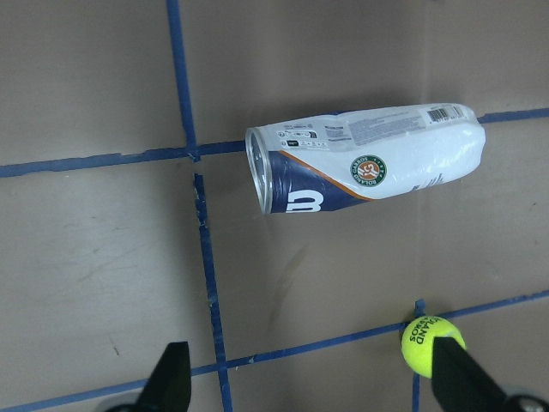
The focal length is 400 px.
How far is pixel (x=122, y=399) from me, looking through this camera? (Unit: centimetres) -> 42.0
what's the real distance pixel (x=364, y=206) to pixel (x=449, y=107)
(Unit: centimetres) -> 12.9
I want to know how far pixel (x=449, y=107) is from the camera. (Unit: centimetres) -> 35.4
Any idea how far pixel (x=246, y=100) is from pixel (x=158, y=179)? (Unit: centimetres) -> 11.0
Relative to pixel (x=251, y=70), how far back does pixel (x=364, y=206) sit? (Unit: centimetres) -> 6.5
Let me know the depth of pixel (x=158, y=179). (Unit: centimetres) -> 36.9
Which is further off, pixel (x=246, y=100) or pixel (x=436, y=345)? -> pixel (x=246, y=100)
